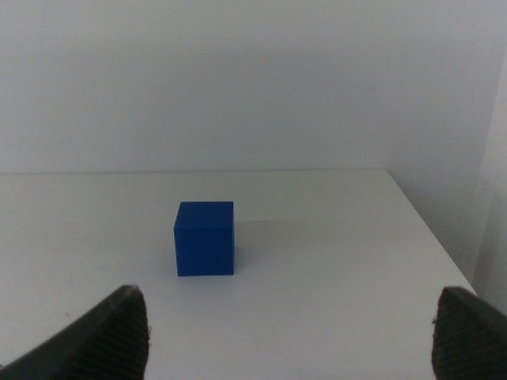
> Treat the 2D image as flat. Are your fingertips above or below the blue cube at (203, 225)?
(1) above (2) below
2
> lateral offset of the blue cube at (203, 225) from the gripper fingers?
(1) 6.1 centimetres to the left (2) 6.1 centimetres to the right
1
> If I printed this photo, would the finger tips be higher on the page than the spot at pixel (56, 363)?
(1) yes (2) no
1
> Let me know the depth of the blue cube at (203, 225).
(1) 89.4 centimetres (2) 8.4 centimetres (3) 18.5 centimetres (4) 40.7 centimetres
4
